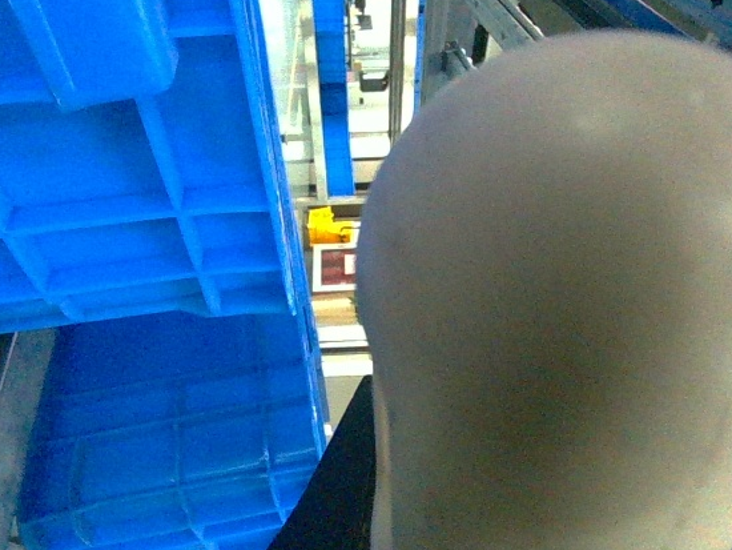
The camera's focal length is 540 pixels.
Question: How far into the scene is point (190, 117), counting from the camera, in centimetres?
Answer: 13.6

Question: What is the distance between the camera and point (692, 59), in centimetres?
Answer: 5.6

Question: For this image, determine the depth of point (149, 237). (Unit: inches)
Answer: 6.5

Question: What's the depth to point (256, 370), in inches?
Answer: 13.1

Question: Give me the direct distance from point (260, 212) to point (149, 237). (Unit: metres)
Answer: 0.035

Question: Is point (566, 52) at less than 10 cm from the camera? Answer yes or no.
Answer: yes

